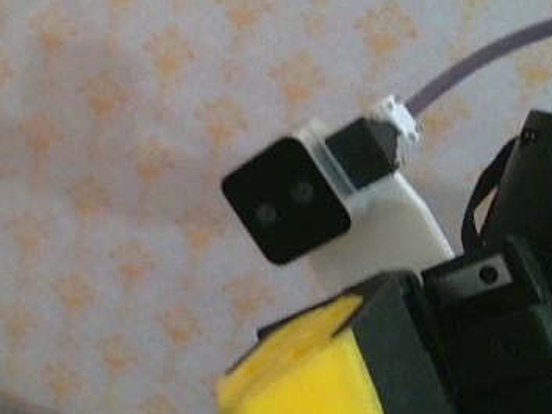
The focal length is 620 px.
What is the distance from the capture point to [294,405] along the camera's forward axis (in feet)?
0.488

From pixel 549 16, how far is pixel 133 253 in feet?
1.597

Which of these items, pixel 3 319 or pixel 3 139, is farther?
pixel 3 319

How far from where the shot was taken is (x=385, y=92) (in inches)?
25.10

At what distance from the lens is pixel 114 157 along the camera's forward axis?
696 millimetres

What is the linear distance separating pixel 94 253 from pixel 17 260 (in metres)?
0.109

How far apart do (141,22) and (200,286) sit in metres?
0.302

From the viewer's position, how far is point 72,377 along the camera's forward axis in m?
0.762

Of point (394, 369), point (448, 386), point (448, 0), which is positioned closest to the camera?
point (394, 369)

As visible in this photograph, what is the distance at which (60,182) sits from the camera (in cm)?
71.3

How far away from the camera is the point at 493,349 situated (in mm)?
192

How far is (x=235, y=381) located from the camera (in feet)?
0.561

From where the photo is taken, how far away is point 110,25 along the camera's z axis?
0.668 metres

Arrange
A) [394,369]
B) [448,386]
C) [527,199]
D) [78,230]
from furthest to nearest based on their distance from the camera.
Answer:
[78,230], [527,199], [448,386], [394,369]

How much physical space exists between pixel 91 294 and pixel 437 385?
2.038ft

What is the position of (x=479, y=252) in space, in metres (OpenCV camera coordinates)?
(0.064, 0.015, 0.204)

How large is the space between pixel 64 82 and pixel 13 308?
0.301 metres

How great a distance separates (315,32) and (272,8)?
0.049 m

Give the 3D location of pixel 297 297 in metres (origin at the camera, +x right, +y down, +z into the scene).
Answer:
(0.023, 0.102, 0.692)

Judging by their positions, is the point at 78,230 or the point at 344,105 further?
the point at 78,230

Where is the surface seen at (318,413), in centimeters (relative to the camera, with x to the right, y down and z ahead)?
(1.0, 5.0, 14.9)

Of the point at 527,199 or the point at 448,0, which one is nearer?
the point at 527,199

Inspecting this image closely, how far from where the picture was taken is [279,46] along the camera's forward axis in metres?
0.645
